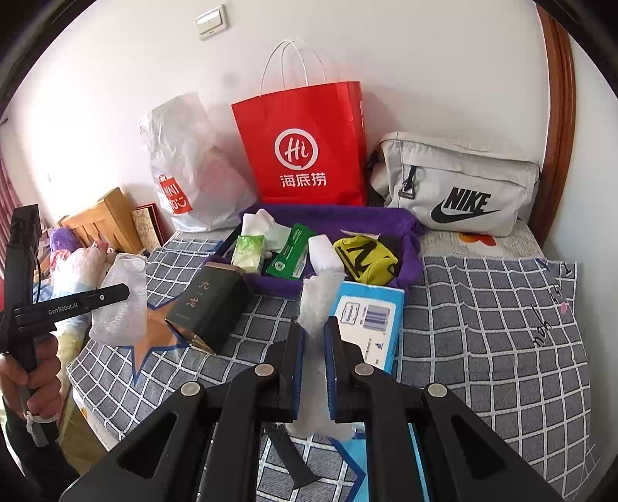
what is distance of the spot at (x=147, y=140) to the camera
From the lens, the spot at (x=147, y=140) is about 35.7 cm away.
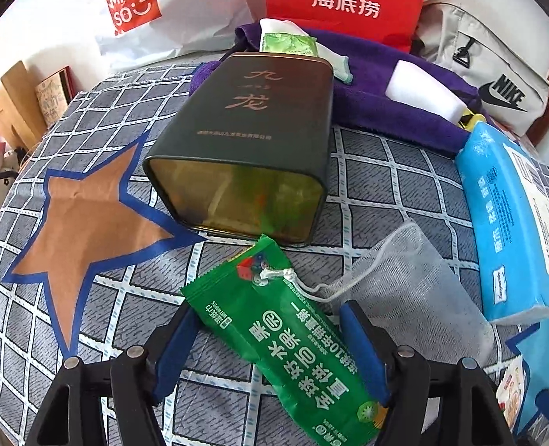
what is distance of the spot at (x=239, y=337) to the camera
From the lens, the spot at (x=239, y=337) is about 10.1 cm away.
